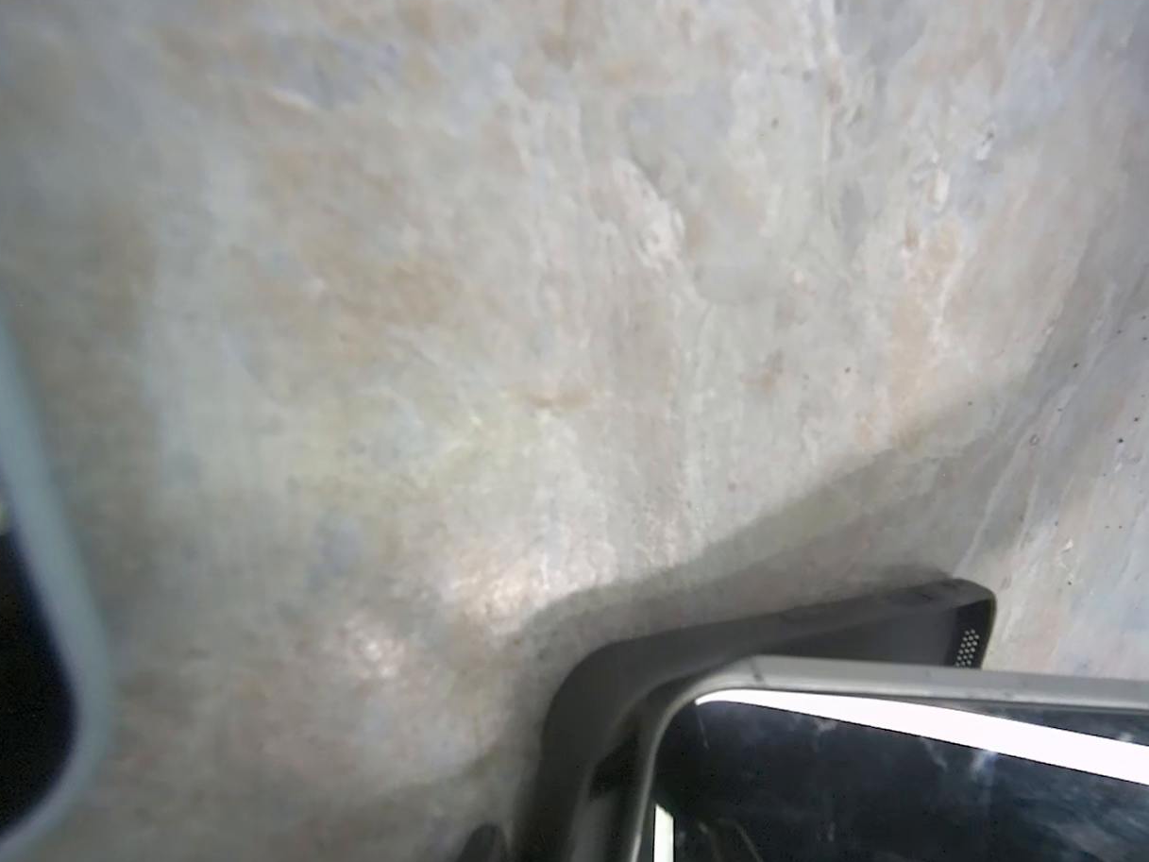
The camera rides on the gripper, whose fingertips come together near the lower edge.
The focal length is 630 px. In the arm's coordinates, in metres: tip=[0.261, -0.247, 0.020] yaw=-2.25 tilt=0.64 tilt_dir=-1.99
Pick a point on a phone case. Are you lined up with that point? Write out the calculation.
Phone case: pixel (588, 708)
Spot straight below the gripper: (596, 860)
Gap right in the picture ≈ 0.000 m
Gap up in the picture ≈ 0.023 m
Picture right, in the arm's axes = (cos(yaw), sin(yaw)) = (cos(-2.25), sin(-2.25)) = (-0.628, -0.778)
Picture up, in the arm's axes = (-sin(yaw), cos(yaw)) = (0.778, -0.628)
Move = gap right × picture right + gap up × picture up = 0.000 × (-0.628, -0.778) + 0.023 × (0.778, -0.628) = (0.018, -0.014) m
New position = tip + move = (0.261, -0.247) + (0.018, -0.014) = (0.279, -0.261) m
Distance to move = √(0.018² + (-0.014)²) = 0.023 m
Lined up (within 0.02 m)? 0.023 ≥ 0.02, so no
